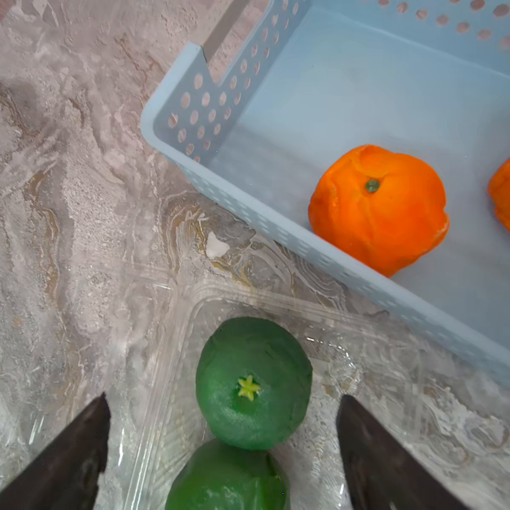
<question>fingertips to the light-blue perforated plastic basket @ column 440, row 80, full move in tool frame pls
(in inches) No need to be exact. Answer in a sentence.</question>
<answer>The light-blue perforated plastic basket is 7 inches to the right, 4 inches up and 8 inches forward.</answer>
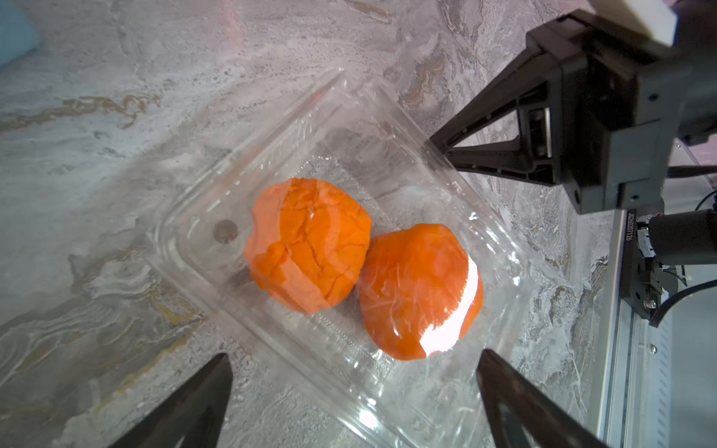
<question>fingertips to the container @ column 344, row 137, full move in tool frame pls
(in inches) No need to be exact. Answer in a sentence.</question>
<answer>The container is 0 inches to the left, 2 inches up and 6 inches forward.</answer>
